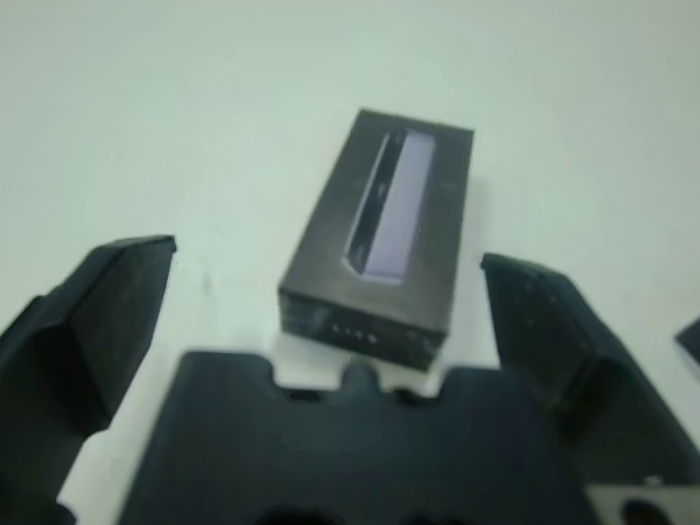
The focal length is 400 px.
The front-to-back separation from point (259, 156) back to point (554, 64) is 9.3 cm.
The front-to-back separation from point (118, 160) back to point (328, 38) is 10.5 cm.
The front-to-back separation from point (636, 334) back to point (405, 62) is 13.0 cm.
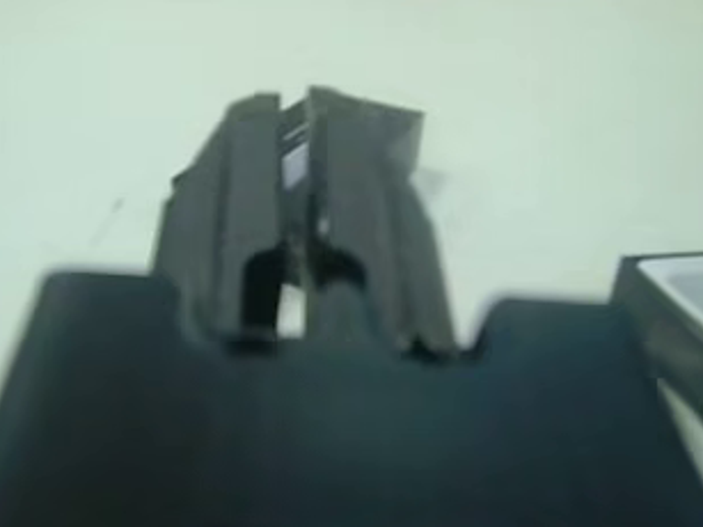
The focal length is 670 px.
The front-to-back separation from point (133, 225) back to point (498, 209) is 3.6 cm.
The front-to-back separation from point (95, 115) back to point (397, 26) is 19.2 cm.
